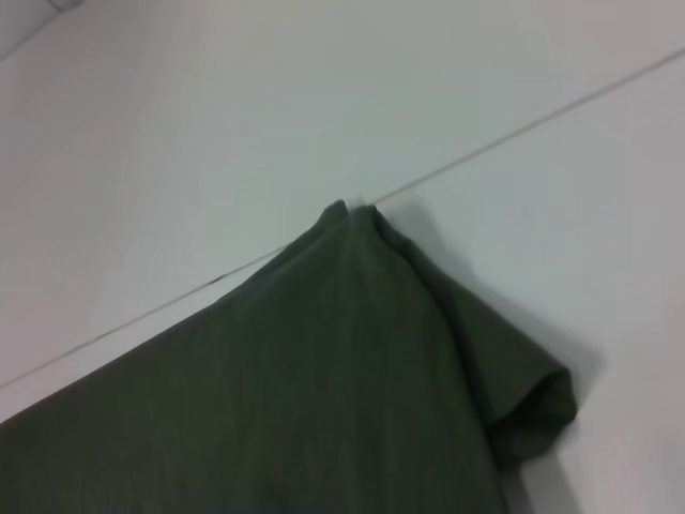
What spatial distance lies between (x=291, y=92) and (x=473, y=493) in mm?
348

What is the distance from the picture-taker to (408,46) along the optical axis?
0.45 metres

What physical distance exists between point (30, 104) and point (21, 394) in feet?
1.53

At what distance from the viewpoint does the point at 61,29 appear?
91.4cm

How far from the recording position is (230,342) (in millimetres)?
386

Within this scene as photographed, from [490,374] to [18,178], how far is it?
0.65 metres

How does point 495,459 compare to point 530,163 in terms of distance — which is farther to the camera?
point 530,163

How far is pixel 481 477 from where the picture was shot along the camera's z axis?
0.806 feet

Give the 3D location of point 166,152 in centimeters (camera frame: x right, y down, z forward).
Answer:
(-16.0, -9.4, 57.4)

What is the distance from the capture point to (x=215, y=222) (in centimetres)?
47.9

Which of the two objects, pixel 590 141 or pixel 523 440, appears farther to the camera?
pixel 590 141

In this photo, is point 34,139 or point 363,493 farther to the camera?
point 34,139

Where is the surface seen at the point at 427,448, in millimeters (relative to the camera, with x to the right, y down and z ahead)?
(32, 77, 267)

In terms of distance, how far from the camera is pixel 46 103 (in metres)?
0.81

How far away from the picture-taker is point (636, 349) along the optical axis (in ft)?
0.84

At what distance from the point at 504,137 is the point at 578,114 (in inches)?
1.53

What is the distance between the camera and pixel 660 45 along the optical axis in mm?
319

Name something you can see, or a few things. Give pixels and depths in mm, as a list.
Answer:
- shirt [322,397]: 323 mm
- table [514,129]: 348 mm
